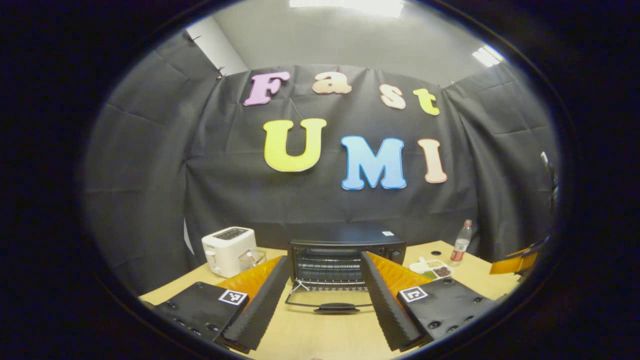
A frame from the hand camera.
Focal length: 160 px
the white toaster seen at (229, 250) depth estimate: 43 cm
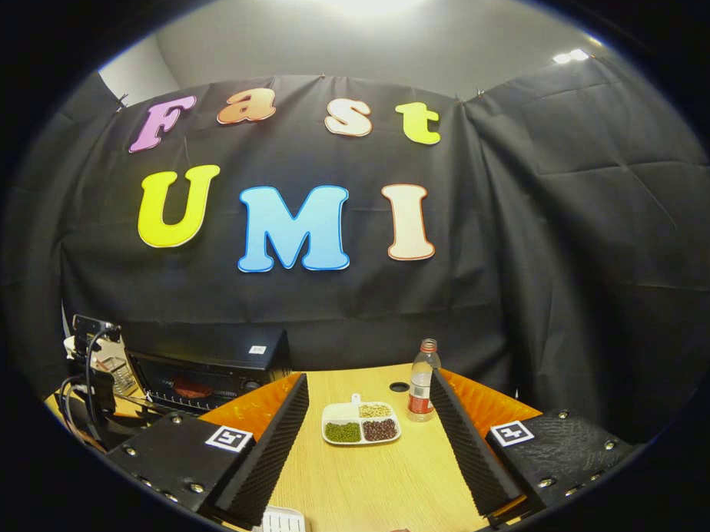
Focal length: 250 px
the spot at pixel (341, 453) depth estimate: 31 cm
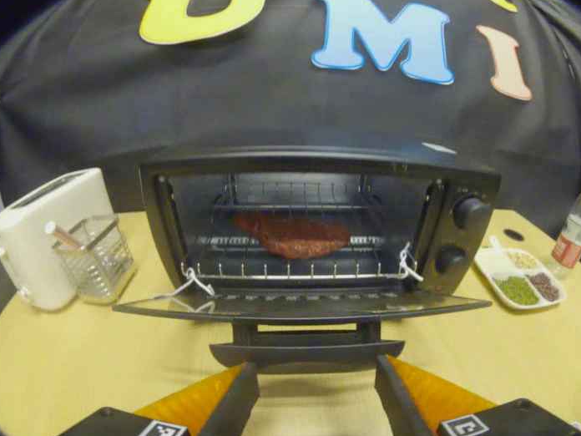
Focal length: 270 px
the spot at pixel (394, 51) depth estimate: 46 cm
